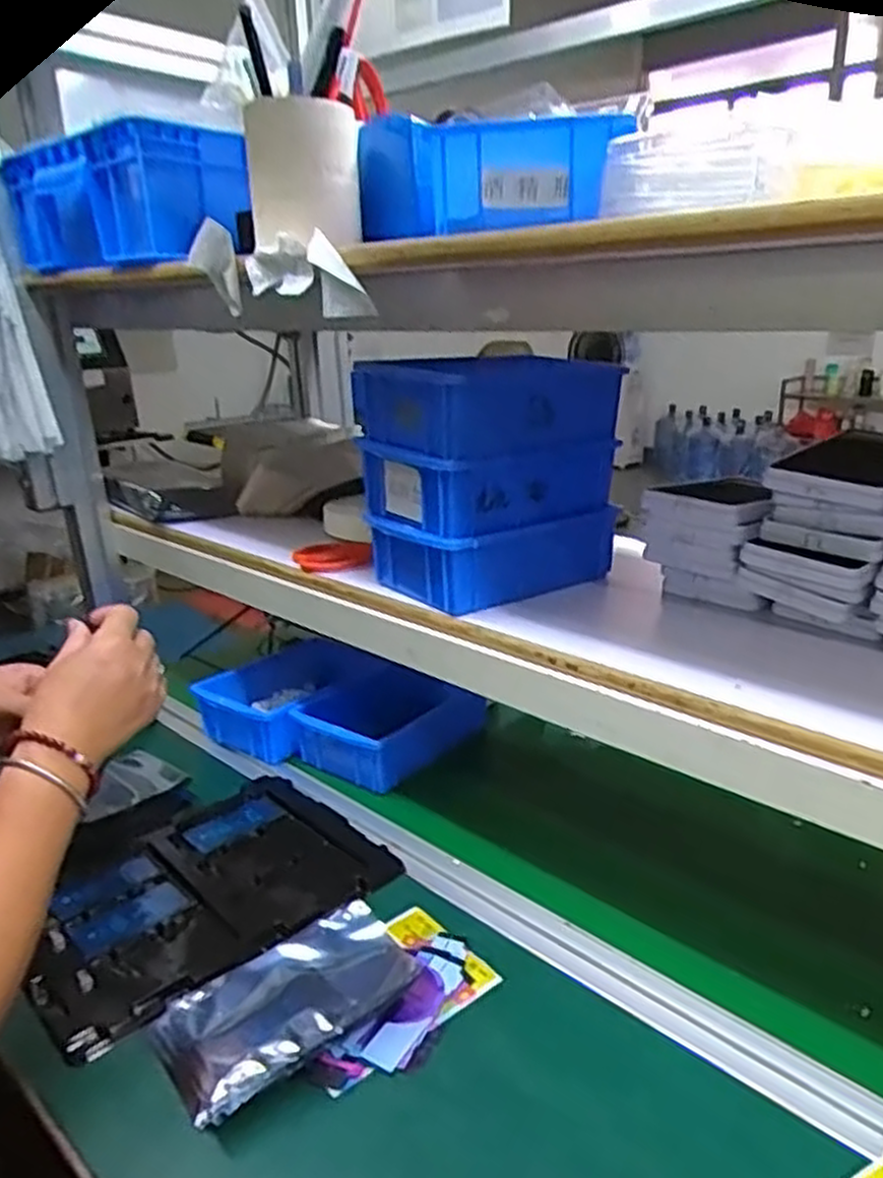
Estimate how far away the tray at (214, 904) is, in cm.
68.0
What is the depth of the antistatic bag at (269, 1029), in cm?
55.1
